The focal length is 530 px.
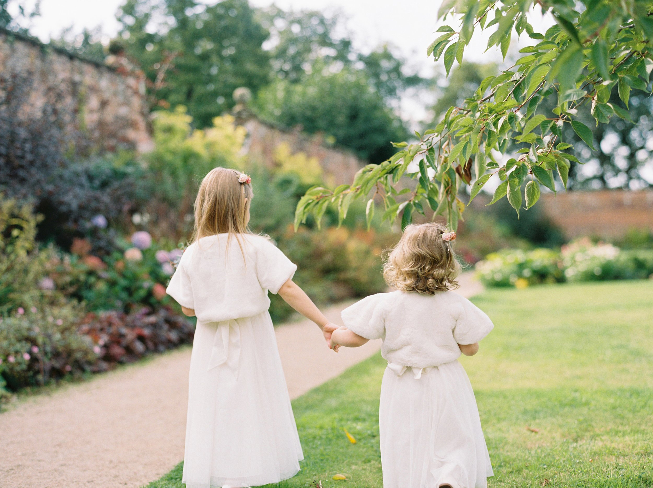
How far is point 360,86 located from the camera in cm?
1852

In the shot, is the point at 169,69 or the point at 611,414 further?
the point at 169,69

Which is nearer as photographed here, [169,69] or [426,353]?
[426,353]

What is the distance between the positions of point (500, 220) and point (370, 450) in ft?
58.5

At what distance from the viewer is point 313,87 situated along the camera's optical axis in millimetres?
18172

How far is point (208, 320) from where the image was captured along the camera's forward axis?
231cm

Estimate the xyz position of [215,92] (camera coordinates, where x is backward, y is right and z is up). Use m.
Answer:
(-23.20, -4.92, 6.70)

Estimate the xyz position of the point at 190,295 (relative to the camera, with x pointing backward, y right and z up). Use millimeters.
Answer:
(-2406, -624, -238)

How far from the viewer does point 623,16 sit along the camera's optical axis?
4.14ft

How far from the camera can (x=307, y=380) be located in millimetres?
4621

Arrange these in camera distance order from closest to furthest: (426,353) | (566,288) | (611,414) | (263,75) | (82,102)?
(426,353)
(611,414)
(82,102)
(566,288)
(263,75)

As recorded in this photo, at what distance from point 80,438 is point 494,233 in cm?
1578

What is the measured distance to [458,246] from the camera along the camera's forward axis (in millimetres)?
15625

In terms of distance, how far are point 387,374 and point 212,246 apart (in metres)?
0.94

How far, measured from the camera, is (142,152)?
852 cm

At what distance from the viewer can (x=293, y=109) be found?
1797 cm

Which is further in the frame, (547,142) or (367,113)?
(367,113)

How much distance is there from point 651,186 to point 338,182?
18.6m

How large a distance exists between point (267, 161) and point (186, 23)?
630 inches

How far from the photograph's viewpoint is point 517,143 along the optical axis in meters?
2.00

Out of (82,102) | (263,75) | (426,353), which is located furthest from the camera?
(263,75)

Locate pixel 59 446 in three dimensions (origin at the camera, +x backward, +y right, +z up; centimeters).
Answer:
(-311, -158, -120)

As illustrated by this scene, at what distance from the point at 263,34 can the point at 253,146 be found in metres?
17.3
